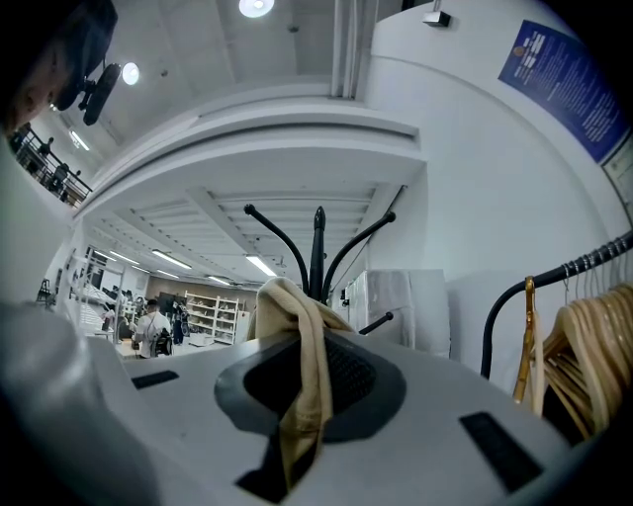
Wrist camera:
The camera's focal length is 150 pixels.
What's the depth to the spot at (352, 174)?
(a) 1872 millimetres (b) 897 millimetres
b
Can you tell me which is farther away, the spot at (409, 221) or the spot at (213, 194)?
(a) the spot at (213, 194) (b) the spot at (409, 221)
a
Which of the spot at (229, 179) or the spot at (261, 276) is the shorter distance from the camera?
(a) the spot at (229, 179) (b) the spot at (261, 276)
a
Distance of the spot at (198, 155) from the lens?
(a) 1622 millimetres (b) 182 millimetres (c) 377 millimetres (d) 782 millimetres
d
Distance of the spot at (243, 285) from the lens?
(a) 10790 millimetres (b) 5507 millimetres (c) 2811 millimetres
b
